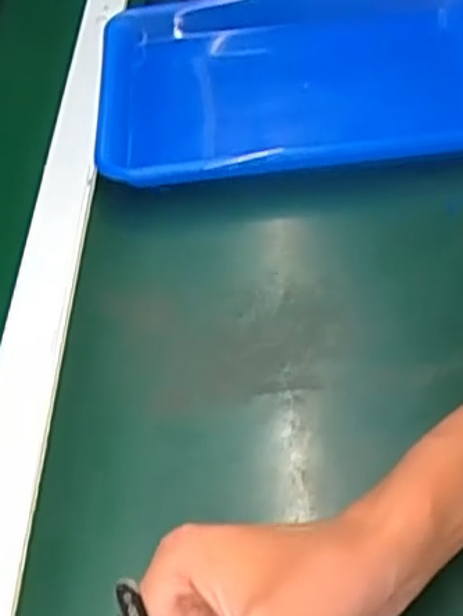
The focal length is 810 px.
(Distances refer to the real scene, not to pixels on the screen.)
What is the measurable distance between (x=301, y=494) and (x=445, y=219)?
0.758ft

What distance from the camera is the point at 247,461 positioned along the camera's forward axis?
1.444 feet

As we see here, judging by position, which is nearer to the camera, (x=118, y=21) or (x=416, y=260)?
(x=416, y=260)

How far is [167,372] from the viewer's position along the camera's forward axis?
48.9 cm

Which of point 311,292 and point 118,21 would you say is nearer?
point 311,292

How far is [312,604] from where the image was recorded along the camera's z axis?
300mm

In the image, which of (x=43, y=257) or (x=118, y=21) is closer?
(x=118, y=21)

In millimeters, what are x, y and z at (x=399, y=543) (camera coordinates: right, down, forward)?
(68, 94, 320)

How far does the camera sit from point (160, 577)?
12.67 inches

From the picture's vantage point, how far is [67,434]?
0.451 m

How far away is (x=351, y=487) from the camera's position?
423 millimetres

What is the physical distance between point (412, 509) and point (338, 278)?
0.738 feet

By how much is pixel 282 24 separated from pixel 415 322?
349 mm

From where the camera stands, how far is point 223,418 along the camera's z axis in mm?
462

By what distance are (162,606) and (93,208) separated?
35.0 cm

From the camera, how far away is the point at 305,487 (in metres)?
0.425

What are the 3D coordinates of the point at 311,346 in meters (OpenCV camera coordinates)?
(0.049, 0.023, 0.491)

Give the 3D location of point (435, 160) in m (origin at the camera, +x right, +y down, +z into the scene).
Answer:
(0.153, -0.110, 0.602)

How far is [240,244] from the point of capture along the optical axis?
0.574 m

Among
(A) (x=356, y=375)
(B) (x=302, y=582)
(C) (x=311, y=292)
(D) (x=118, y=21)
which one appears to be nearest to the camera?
(B) (x=302, y=582)

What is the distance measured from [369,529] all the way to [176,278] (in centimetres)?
26.7

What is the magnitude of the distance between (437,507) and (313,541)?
5.4 centimetres

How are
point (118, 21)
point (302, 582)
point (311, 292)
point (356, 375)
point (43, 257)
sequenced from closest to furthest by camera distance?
point (302, 582) < point (356, 375) < point (311, 292) < point (118, 21) < point (43, 257)
